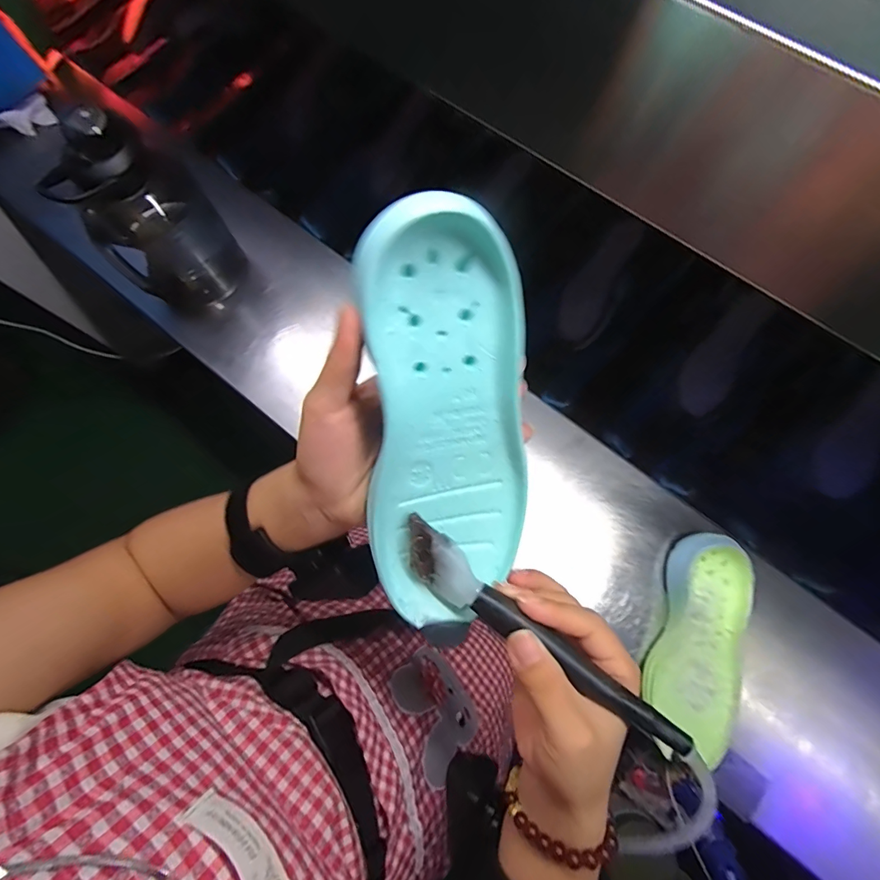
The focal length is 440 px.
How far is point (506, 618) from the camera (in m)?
0.214
